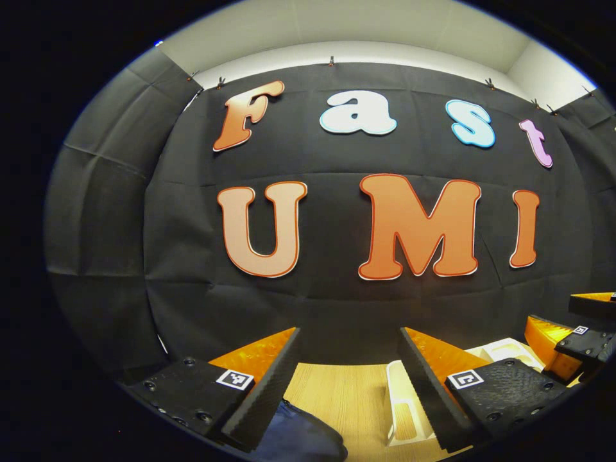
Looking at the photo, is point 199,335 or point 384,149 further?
point 199,335

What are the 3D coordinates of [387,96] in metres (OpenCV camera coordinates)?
(0.242, -0.535, 0.529)

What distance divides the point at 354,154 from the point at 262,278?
513mm

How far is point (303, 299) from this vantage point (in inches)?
23.35

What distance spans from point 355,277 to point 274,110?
0.694 meters

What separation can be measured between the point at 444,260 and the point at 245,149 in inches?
29.40

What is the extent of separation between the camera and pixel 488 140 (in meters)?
0.431

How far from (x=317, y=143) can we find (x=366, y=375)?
0.857 m

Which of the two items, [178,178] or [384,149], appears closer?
[384,149]

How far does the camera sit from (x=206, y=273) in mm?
683

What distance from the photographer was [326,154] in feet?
1.851

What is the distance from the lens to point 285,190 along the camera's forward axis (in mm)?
589

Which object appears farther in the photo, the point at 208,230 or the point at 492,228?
the point at 208,230

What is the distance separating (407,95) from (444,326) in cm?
90.5

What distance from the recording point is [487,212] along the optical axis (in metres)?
0.445

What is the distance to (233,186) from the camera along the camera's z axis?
2.138 ft

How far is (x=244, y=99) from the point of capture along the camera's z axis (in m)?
0.657

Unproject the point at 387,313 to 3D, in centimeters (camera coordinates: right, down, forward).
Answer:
(22.4, 27.7, 52.3)

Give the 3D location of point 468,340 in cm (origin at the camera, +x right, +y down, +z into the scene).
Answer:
(53.3, 44.4, 45.4)

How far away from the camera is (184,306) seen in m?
0.660

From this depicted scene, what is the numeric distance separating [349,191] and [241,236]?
14.55 inches
